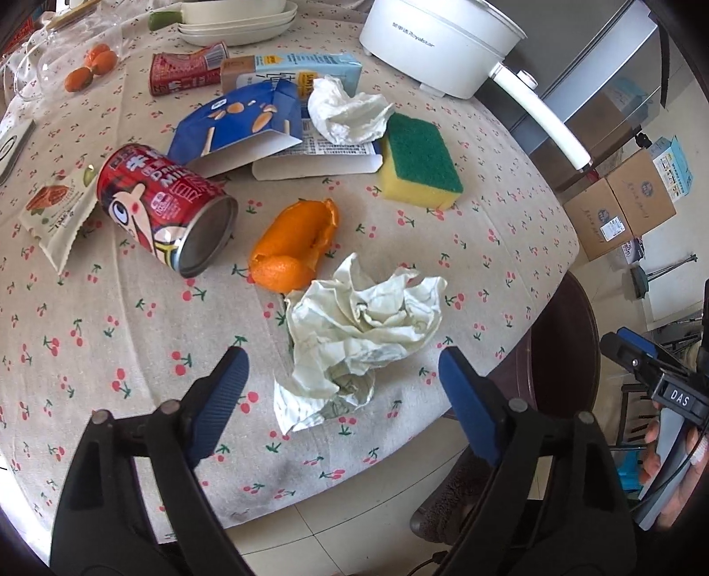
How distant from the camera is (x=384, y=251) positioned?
0.185m

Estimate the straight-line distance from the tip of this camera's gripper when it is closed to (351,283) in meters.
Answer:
0.033

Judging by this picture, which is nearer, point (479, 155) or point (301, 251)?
point (301, 251)

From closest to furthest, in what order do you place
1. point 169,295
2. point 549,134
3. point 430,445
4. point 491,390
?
point 491,390 < point 169,295 < point 549,134 < point 430,445

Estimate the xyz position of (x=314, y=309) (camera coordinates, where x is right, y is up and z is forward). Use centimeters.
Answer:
(-1.3, -1.4, 12.6)

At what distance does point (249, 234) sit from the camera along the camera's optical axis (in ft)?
0.543

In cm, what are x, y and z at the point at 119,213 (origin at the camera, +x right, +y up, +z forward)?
(-12.0, 3.5, 10.7)

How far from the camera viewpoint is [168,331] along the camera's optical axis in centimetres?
13.1

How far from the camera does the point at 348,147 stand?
178 mm

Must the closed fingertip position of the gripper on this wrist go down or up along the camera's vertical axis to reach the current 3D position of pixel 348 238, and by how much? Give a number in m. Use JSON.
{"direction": "up", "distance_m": 0.062}

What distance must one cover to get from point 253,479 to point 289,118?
21.4 cm

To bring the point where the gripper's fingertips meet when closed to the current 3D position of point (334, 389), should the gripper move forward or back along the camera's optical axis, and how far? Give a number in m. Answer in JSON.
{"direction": "back", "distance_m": 0.018}

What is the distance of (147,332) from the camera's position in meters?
0.125

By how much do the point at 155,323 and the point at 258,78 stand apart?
193 mm

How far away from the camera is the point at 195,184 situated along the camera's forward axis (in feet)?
0.379

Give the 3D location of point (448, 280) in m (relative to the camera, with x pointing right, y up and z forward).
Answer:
(0.077, -0.001, 0.188)

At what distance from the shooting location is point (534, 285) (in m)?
0.223

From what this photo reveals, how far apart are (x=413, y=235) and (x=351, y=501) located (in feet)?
1.587

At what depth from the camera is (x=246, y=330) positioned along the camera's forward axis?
0.479ft

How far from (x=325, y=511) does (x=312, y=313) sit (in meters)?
0.471

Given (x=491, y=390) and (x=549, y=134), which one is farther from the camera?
(x=549, y=134)

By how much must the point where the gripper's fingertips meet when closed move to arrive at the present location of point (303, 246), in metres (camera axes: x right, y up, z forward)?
(-0.022, 0.054, 0.025)

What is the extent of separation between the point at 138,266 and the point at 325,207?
0.127 meters

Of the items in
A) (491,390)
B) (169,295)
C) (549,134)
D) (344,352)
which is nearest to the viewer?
(491,390)

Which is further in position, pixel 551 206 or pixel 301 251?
pixel 551 206

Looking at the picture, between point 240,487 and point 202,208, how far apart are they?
0.482ft

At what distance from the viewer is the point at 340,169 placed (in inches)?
7.50
